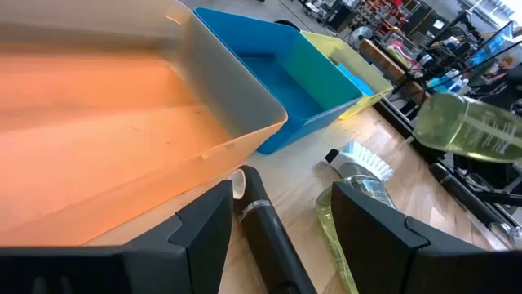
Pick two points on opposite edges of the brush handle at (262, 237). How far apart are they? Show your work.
Physical size ≈ 3.1 cm
Edge pixels: (249, 244), (284, 227)
Size in pixels = √((284 - 249)² + (244 - 227)²) = 39 px
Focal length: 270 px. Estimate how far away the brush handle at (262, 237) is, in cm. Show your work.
Distance = focal length · physical size / size in pixels = 270 · 3.1 / 39 = 21.5 cm
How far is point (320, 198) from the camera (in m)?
0.29
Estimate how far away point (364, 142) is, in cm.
50.2
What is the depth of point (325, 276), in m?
0.24
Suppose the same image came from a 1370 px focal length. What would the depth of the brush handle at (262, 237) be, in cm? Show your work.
Distance = focal length · physical size / size in pixels = 1370 · 3.1 / 39 = 108.9 cm
